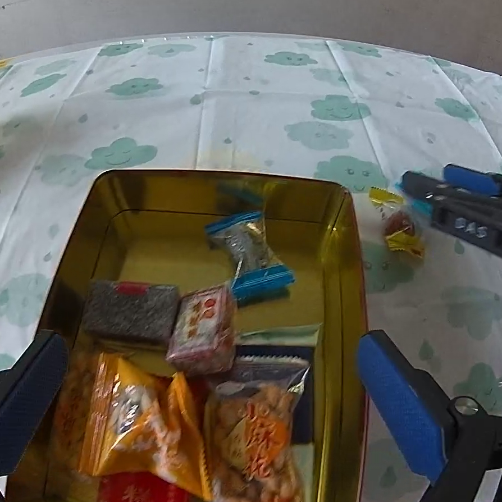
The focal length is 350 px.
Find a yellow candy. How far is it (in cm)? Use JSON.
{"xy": [397, 219], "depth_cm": 22.9}
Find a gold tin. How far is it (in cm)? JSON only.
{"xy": [349, 278], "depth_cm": 20.0}
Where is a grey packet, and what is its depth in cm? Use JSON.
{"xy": [128, 310], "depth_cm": 19.7}
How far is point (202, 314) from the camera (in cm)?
18.8
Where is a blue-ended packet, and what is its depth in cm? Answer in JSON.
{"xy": [251, 254], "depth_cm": 22.1}
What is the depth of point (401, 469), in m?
0.153
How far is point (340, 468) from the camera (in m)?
0.149
